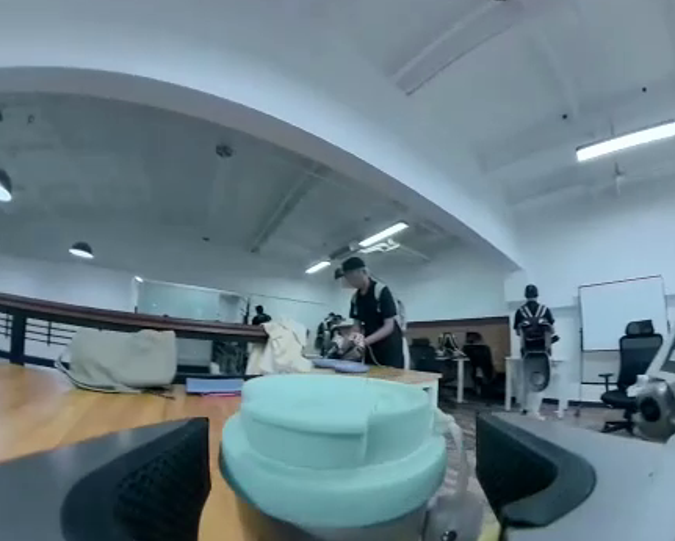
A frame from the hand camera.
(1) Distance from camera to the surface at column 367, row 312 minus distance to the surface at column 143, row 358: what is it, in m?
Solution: 1.38 m.
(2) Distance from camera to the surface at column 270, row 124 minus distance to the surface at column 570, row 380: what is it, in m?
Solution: -0.84 m.
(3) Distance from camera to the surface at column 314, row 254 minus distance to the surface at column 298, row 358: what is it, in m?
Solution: 5.30 m.
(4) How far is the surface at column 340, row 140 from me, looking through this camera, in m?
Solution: 1.51 m.
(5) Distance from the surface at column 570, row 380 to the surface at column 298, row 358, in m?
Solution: 3.75 m.
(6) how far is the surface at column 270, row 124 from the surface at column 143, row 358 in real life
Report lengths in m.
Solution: 1.35 m.
